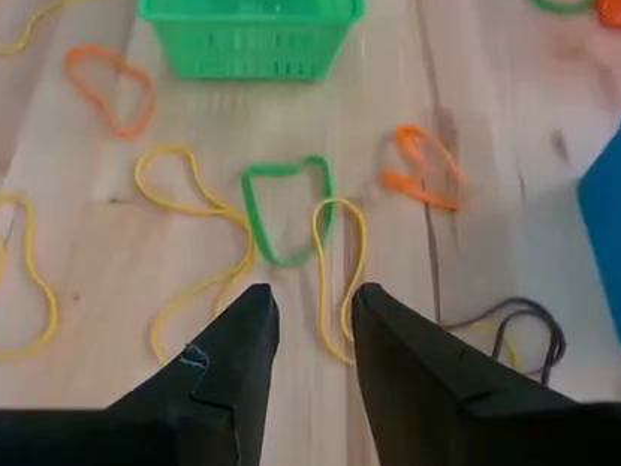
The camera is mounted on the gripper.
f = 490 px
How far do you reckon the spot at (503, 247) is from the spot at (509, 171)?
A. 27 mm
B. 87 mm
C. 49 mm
C
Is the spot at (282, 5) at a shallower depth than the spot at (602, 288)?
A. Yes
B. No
B
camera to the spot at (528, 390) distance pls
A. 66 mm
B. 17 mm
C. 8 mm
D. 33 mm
A
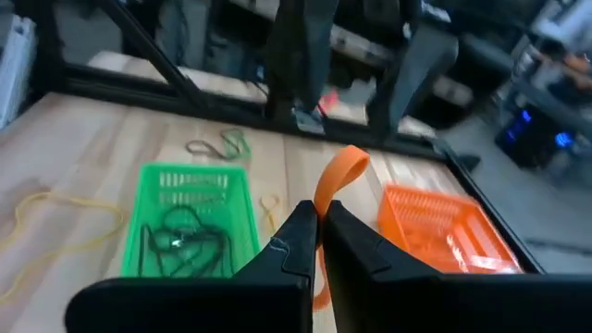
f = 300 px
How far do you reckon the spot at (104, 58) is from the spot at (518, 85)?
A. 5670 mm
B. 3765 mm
B
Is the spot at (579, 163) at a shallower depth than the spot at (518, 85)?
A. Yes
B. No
A
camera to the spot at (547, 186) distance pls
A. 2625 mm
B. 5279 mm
A
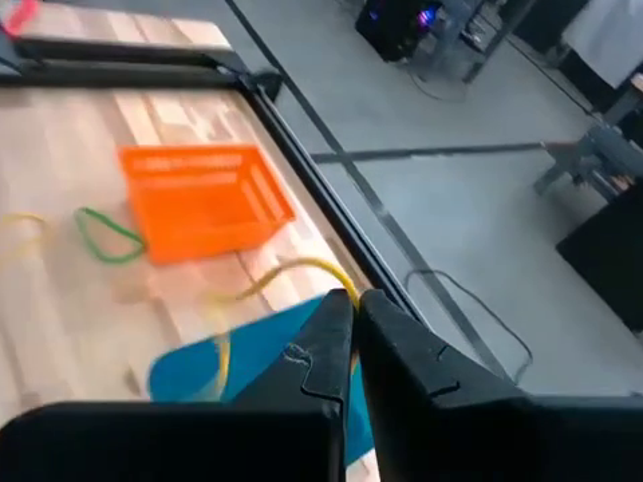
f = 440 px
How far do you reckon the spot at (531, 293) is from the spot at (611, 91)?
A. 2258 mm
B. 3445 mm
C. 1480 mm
B
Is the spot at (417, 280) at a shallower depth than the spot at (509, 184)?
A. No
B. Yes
B
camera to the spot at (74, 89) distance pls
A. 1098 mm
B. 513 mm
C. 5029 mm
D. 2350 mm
B
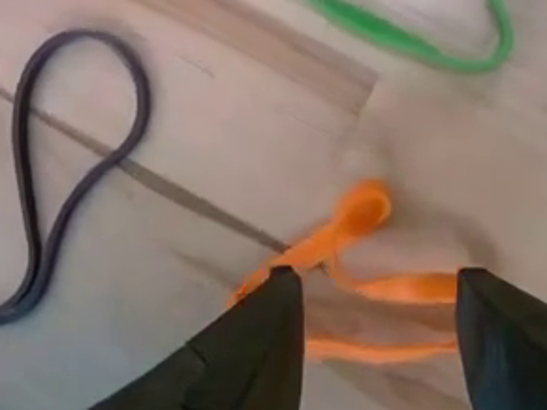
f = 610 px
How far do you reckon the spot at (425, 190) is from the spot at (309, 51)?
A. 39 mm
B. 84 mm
A
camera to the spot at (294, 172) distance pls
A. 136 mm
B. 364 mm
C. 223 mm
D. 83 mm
A
